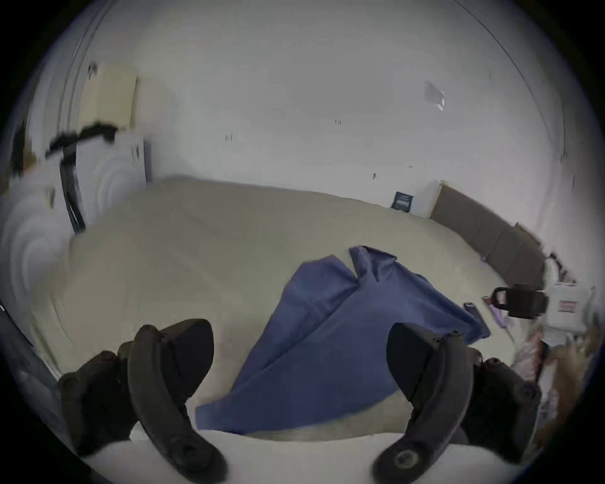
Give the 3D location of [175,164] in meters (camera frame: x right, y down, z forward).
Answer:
(-0.880, -0.541, 0.949)

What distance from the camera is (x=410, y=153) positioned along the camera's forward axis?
3.373ft

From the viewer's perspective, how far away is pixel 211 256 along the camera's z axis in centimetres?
43.8

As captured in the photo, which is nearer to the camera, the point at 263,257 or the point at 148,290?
the point at 148,290

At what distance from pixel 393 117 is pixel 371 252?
3.282ft

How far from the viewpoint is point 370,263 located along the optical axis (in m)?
0.498

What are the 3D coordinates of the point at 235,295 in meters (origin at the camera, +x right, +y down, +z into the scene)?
(-0.143, 0.113, 0.353)

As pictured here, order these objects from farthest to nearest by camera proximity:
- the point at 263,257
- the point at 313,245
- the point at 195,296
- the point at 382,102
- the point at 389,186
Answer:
the point at 389,186 > the point at 382,102 > the point at 313,245 > the point at 263,257 > the point at 195,296

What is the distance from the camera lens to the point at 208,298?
1.083 feet

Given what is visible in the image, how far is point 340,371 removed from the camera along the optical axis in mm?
241

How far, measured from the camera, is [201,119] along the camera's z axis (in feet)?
2.710

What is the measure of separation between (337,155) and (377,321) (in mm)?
1008

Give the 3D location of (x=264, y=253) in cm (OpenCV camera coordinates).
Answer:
(-10.9, 2.9, 49.5)

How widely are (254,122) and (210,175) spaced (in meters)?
0.446

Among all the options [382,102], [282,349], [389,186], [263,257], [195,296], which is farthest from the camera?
[389,186]

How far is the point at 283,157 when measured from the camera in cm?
101.9

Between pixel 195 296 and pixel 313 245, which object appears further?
pixel 313 245

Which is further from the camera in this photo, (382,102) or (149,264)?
(382,102)

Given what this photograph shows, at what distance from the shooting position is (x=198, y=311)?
299mm

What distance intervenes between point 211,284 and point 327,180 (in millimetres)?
977

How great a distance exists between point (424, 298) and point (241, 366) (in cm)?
47.9

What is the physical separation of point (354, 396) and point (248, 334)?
210mm

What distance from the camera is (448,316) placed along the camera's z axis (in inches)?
13.50
